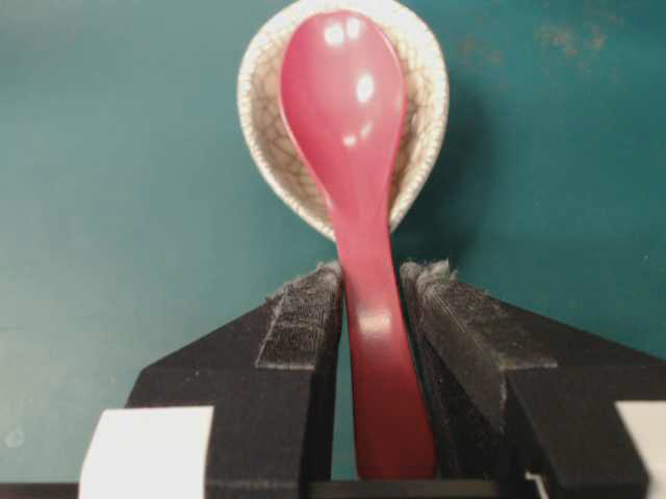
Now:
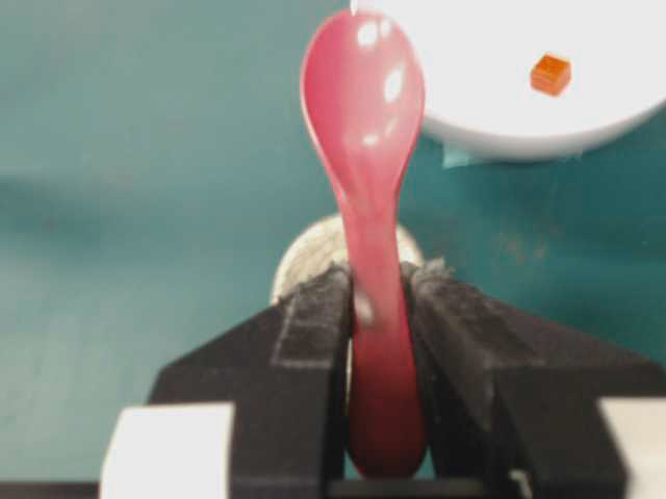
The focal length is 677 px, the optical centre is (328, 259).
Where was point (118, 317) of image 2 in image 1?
[49, 162]
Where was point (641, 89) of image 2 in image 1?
out of view
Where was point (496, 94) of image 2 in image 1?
out of view
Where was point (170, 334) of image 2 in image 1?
[119, 177]
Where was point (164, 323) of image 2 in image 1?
[111, 166]
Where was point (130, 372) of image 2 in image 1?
[69, 227]
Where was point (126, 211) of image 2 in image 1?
[55, 38]
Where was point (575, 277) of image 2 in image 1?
[642, 77]
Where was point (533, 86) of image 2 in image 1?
out of view
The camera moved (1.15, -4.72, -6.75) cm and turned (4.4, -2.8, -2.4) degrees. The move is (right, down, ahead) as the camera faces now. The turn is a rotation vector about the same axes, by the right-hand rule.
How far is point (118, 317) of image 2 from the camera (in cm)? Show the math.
In image 1: (49, 162)
Lens distortion: small
With the camera's turn undone = (49, 162) rotated by (-4.4, 2.8, 2.4) degrees = (92, 205)
Disparity in y = 205 - 317 = -112 px
Pixels from centre = 205 - 259 = -54 px
Depth = (focal length * move down - pixels from centre * move ahead) / disparity = (677 * (-4.72) - (-54) * (-6.75)) / (-112) = (-3195.44 - 364.5) / (-112) = -3559.94 / (-112) = 31.8 cm
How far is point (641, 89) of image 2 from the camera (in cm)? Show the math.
In image 1: out of view, so can't triangulate
Depth by eye: about 29.4 cm
